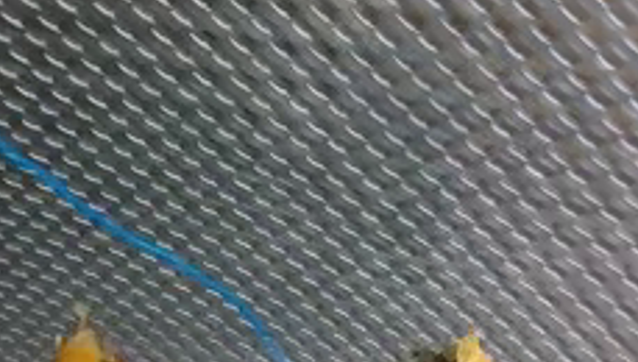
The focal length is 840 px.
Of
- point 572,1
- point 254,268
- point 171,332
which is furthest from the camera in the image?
point 171,332

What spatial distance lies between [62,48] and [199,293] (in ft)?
0.555

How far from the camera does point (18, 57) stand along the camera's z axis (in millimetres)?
443

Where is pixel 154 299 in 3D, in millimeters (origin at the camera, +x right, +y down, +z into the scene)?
(-104, 75, 521)

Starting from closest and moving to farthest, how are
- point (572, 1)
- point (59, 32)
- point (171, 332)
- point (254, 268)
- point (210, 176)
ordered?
point (572, 1) < point (59, 32) < point (210, 176) < point (254, 268) < point (171, 332)

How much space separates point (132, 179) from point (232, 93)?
0.086m

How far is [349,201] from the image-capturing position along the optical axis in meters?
0.462

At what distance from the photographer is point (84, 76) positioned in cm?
44.5

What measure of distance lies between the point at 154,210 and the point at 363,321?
14.3 centimetres

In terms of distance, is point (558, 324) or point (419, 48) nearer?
point (419, 48)

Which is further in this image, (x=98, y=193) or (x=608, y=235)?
(x=98, y=193)

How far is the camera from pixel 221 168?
46.3 centimetres

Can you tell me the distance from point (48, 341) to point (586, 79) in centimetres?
37.6

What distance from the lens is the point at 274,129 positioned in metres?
0.446

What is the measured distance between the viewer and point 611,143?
0.424m

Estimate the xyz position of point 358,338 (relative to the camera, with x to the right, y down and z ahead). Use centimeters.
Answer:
(2.4, 9.7, 51.4)

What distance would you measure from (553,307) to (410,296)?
7.9 cm

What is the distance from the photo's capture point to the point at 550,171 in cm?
43.7

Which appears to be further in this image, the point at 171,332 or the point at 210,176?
the point at 171,332

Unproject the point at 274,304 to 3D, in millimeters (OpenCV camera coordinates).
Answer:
(-27, 76, 510)

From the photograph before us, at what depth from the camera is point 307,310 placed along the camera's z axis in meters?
0.508

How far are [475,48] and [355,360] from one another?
8.46 inches

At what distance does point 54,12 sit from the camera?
0.428 metres
